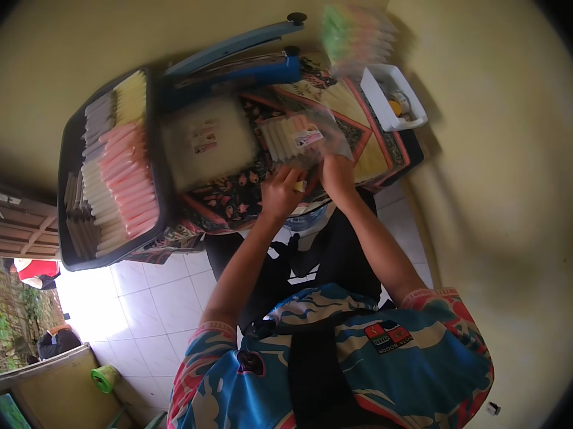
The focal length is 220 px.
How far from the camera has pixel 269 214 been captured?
0.45 metres

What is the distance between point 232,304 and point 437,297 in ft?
1.28

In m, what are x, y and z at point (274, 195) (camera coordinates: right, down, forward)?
(-0.024, -0.038, 0.428)

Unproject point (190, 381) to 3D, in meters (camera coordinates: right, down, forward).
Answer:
(-0.129, 0.231, 0.216)

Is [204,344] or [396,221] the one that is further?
[396,221]

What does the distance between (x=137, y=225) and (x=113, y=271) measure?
113.6 cm

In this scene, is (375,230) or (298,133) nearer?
(375,230)

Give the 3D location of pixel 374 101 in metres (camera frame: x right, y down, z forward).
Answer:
(0.249, -0.313, 0.520)

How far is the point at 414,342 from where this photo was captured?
198 millimetres

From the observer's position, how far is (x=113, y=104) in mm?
404

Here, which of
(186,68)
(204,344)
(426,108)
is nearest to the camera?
(204,344)

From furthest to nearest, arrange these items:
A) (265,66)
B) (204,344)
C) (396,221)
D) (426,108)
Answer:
(396,221), (426,108), (265,66), (204,344)

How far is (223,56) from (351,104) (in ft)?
1.22

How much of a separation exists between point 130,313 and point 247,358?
53.65 inches

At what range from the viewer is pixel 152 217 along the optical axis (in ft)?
1.26

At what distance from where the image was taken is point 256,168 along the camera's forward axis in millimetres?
507

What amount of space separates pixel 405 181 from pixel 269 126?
0.68m

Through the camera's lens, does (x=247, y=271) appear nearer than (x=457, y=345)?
No

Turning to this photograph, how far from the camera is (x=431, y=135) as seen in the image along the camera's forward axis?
2.028 feet

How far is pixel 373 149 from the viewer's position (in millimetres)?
520

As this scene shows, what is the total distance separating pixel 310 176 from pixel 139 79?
0.53m

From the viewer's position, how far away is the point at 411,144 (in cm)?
55.4

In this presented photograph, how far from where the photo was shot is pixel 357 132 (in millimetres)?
530
